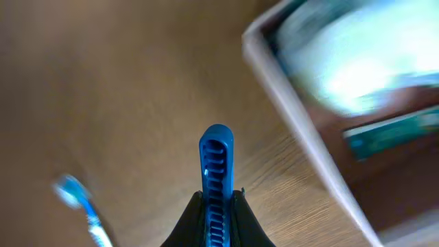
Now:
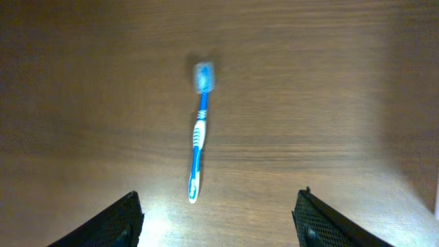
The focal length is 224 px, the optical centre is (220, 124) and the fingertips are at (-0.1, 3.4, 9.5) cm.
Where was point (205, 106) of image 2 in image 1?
[94, 213]
